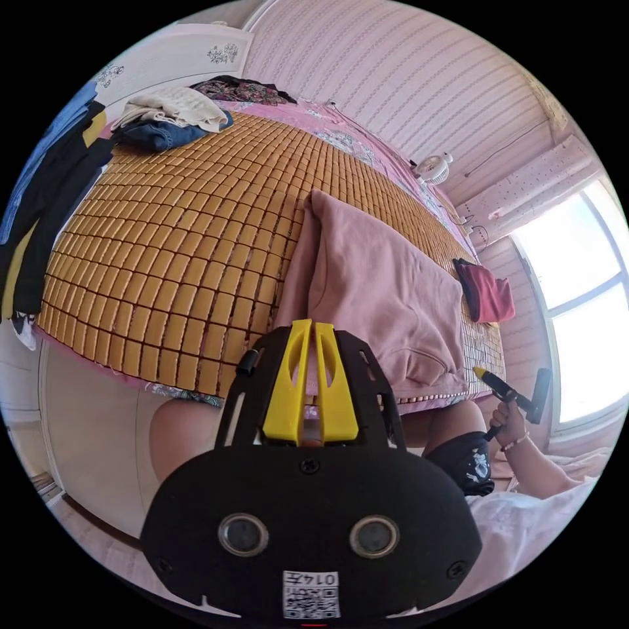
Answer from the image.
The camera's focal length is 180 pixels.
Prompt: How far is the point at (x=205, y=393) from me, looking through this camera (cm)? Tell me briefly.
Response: The range from the camera to the point at (x=205, y=393) is 19cm.

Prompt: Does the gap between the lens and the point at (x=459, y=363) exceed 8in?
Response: Yes.

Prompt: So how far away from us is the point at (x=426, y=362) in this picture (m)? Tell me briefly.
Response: The camera is separated from the point at (x=426, y=362) by 0.32m.

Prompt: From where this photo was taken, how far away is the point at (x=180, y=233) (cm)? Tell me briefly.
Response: The point at (x=180, y=233) sits 21cm from the camera.

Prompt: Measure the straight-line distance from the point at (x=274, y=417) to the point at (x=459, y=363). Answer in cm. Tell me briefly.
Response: Measured in 3D, the distance from the point at (x=274, y=417) to the point at (x=459, y=363) is 50cm.

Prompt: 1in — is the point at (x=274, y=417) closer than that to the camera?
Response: No.

